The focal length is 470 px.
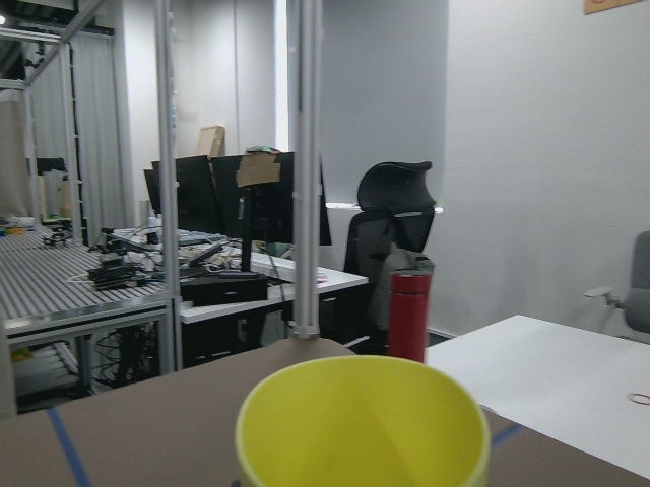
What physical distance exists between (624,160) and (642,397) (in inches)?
69.08

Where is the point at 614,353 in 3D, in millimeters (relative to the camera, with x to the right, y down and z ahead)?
(625, 233, 1013)

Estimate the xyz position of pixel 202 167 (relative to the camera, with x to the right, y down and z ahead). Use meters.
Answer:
(-0.485, -0.308, 1.868)

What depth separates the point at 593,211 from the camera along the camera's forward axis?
91.24 inches

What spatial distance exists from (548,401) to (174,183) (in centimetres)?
101.2

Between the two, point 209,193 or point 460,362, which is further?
point 209,193

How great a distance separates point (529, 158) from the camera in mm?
2533

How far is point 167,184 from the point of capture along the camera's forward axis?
4.100ft

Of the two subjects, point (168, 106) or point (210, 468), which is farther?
point (168, 106)

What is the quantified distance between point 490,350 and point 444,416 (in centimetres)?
97.4

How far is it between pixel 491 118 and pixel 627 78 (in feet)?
2.241

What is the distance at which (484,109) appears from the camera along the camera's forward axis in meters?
2.695

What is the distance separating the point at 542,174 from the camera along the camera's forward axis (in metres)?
2.485

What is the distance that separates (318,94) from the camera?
0.755 meters

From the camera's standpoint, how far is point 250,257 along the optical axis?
1.644 meters

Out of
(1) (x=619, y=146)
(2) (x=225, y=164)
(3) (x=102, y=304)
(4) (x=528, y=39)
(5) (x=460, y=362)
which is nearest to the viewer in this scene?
(5) (x=460, y=362)

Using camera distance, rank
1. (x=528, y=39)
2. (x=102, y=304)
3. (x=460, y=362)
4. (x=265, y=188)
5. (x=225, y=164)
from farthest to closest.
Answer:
(x=528, y=39) → (x=225, y=164) → (x=265, y=188) → (x=102, y=304) → (x=460, y=362)

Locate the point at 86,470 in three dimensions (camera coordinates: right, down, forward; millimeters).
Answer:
(-235, 222, 463)

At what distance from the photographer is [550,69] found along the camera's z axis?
241.3cm

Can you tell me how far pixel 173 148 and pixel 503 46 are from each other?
209.7 centimetres

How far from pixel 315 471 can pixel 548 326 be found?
1.186 m

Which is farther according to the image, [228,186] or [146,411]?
[228,186]

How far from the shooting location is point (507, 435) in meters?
0.504
